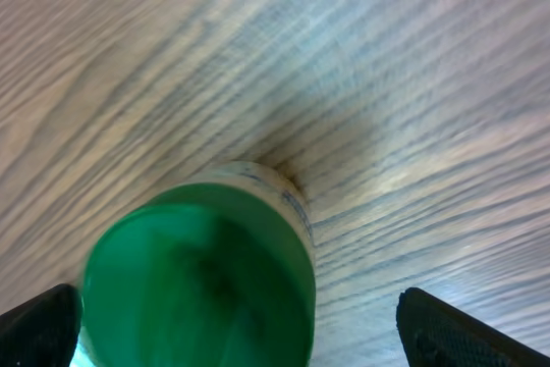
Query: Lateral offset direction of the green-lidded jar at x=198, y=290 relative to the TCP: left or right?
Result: left
